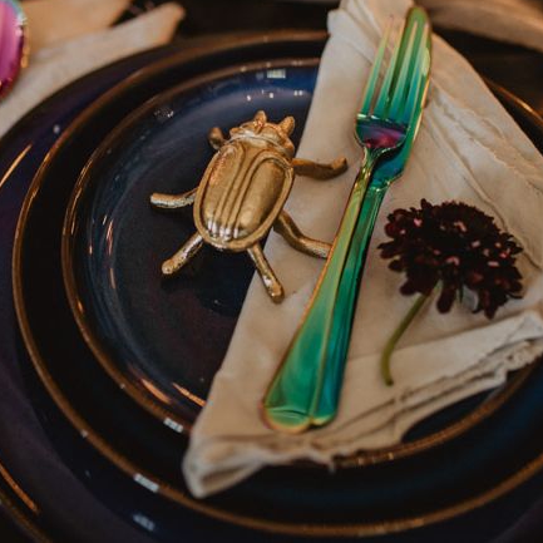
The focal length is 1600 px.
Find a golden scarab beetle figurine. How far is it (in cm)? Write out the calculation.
Position in the image: (248, 196)
Edges: (171, 274), (294, 121)
Size in the image = sqrt((294 - 171)^2 + (274 - 121)^2) = 196 px
Actual size ≈ 7.8 cm
Depth = focal length * actual size / size in the image = 1600 * 7.8 / 196 = 63.7 cm
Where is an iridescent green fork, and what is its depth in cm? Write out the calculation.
Position in the image: (346, 258)
Edges: (290, 432), (421, 10)
Size in the image = sqrt((421 - 290)^2 + (432 - 10)^2) = 442 px
Actual size ≈ 17.1 cm
Depth = focal length * actual size / size in the image = 1600 * 17.1 / 442 = 61.9 cm
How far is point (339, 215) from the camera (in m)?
0.651
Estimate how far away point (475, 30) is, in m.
0.799
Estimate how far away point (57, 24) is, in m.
0.808
